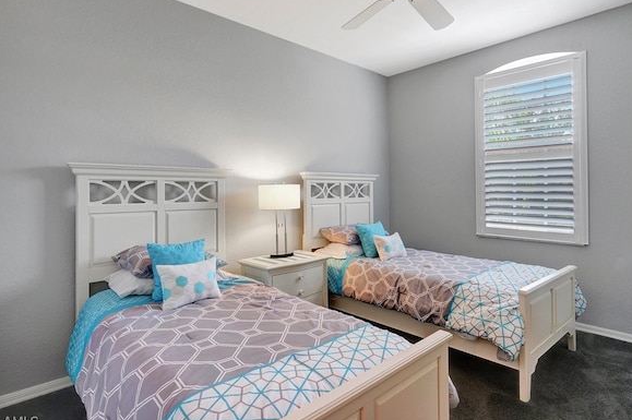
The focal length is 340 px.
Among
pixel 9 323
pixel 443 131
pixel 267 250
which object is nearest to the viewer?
pixel 9 323

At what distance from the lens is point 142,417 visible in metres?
1.13

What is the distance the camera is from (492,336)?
84.4 inches

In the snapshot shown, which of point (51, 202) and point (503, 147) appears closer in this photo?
point (51, 202)

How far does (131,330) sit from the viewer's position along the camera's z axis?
5.30ft

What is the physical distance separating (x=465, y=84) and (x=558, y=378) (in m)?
2.98

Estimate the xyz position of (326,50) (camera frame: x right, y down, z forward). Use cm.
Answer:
(12, -174, 372)

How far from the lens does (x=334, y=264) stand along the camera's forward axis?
129 inches

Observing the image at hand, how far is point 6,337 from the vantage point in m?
2.09

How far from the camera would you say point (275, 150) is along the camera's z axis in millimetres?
3409

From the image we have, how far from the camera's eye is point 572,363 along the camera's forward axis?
8.38 ft

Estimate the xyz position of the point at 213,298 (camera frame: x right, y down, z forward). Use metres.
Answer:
(-0.61, 0.52, 2.06)

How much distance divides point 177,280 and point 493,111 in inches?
139

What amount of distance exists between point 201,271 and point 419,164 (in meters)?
3.20

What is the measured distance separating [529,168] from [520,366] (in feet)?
6.86

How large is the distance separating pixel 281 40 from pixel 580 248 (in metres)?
3.45

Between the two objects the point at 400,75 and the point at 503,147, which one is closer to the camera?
the point at 503,147

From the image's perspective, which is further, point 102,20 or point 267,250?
point 267,250

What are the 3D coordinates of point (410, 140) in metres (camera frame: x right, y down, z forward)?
(1.23, -0.91, 4.45)

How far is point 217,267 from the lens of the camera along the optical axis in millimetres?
2525

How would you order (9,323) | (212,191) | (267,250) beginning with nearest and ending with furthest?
(9,323) → (212,191) → (267,250)

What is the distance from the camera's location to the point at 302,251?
3.40 metres

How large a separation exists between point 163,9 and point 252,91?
93cm
